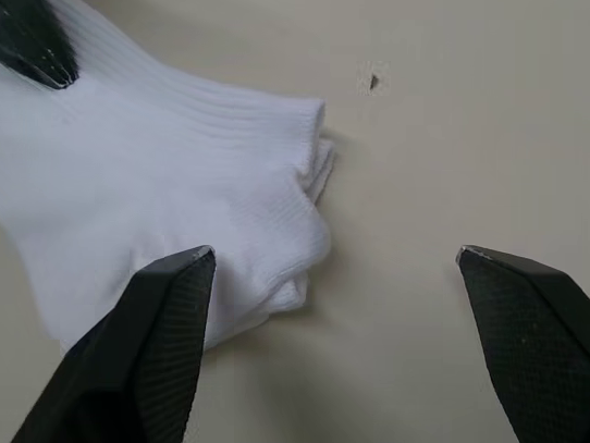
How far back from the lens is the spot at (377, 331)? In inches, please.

Around 4.3in.

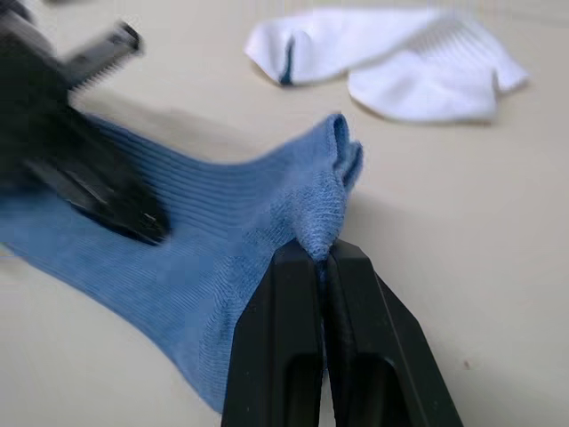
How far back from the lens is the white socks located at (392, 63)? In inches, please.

Around 8.6in.

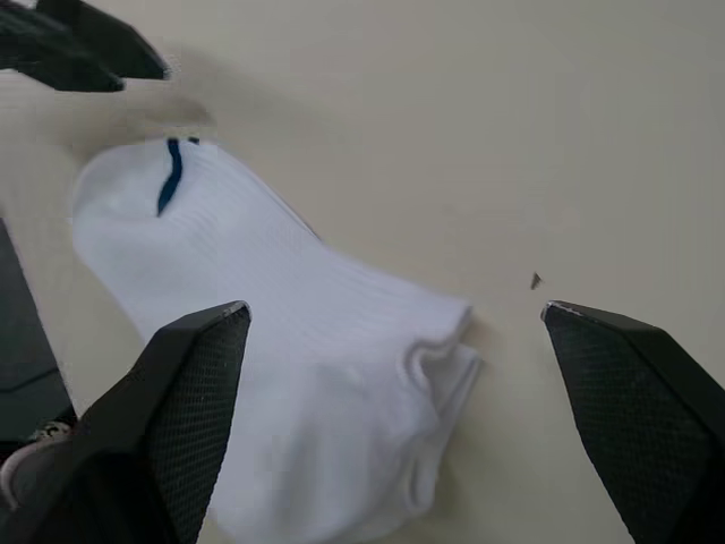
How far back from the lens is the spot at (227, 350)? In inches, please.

Around 3.5in.

